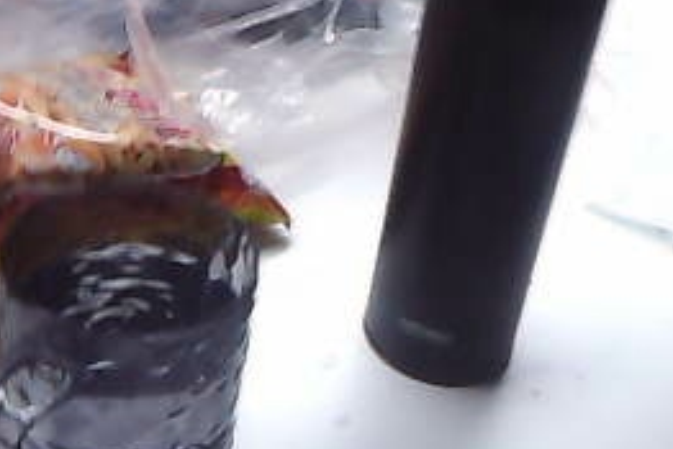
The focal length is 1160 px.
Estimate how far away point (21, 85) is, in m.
0.481
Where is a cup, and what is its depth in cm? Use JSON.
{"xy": [96, 432], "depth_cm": 33.5}
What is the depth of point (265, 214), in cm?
51.9
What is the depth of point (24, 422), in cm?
30.9
